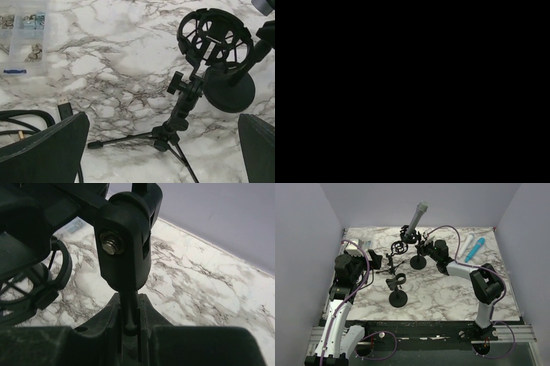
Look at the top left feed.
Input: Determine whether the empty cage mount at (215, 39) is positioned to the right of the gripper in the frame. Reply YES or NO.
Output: YES
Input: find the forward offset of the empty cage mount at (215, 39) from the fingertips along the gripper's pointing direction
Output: 176 millimetres forward.
